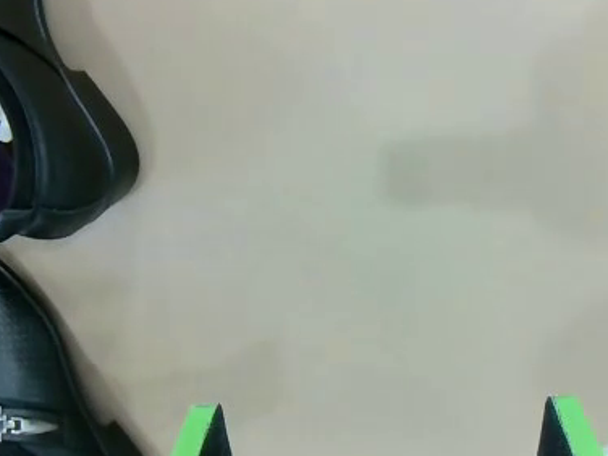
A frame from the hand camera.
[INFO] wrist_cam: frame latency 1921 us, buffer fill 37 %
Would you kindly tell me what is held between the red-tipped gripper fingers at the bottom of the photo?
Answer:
The tips are green, and nothing is held.
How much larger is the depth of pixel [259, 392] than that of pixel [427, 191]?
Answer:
71 mm
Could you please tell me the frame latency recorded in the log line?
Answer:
The recorded frame latency is 1921 us.
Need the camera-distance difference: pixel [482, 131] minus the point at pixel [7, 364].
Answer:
-81 mm
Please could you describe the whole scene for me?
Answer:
The view shows a mostly bare, pale beige surface with soft shadows across it. Two dark items are partly visible along the left edge, the lower one with a silver zipper pull. Two bright green and black gripper tips show at the bottom edge.
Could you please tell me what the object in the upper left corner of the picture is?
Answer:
It looks like a black shoe, only partly in view.
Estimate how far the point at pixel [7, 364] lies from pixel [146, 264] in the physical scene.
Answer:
123 mm
